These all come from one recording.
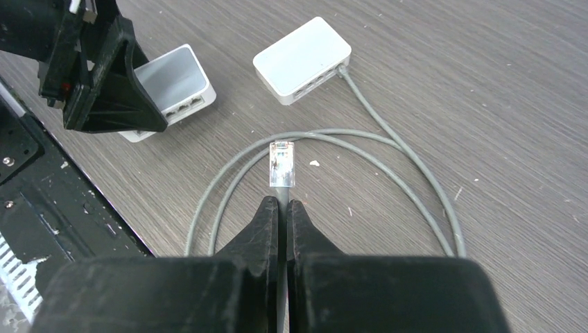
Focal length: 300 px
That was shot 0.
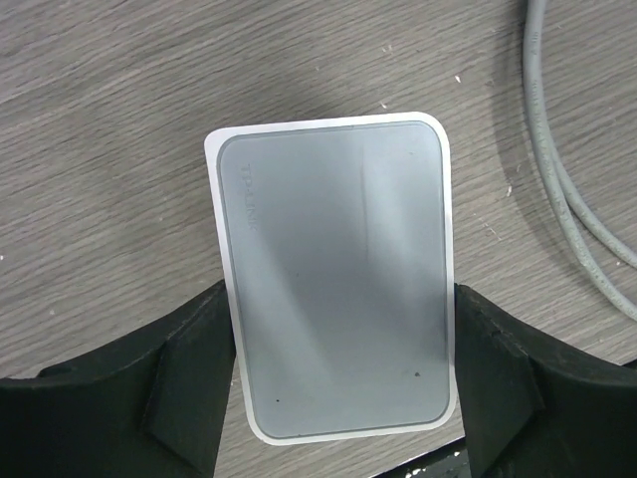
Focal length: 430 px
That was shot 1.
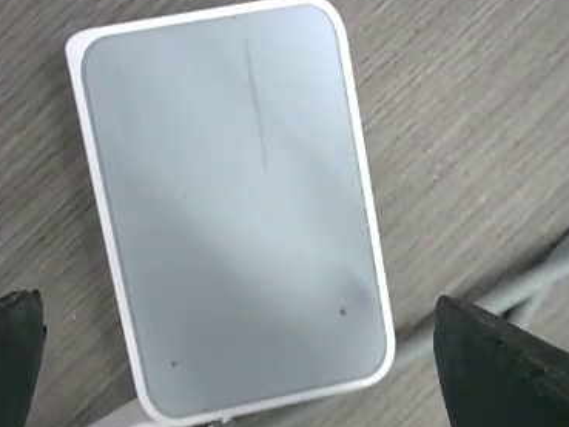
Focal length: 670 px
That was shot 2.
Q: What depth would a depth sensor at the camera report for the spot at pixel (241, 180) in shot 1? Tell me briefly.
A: The depth is 12.4 centimetres.
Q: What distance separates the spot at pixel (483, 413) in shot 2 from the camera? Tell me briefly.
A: The depth is 11.9 centimetres.
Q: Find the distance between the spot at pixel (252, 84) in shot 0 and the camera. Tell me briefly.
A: I'd say 37.2 centimetres.
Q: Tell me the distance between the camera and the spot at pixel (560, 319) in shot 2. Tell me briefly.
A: That's 21.1 centimetres.
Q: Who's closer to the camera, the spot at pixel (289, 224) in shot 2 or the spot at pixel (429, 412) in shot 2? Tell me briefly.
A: That would be the spot at pixel (289, 224) in shot 2.
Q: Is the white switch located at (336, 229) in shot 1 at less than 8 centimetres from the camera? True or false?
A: False
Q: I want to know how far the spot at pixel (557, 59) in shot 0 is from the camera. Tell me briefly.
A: 34.6 centimetres or so.
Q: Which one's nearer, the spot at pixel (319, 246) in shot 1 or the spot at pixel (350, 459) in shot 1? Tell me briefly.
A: The spot at pixel (319, 246) in shot 1.
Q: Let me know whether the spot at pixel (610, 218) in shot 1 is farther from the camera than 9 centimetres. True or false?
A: True
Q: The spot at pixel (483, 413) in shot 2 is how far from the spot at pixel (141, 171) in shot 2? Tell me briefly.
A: The distance is about 9.6 centimetres.
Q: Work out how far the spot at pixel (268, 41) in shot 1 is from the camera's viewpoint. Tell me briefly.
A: Close to 17.6 centimetres.
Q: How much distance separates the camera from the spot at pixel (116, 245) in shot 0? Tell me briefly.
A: It's 32.5 centimetres away.
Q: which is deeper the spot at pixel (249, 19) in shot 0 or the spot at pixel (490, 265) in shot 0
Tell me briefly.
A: That would be the spot at pixel (249, 19) in shot 0.
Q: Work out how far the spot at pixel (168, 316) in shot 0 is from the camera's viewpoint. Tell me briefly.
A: It's 3.0 centimetres away.
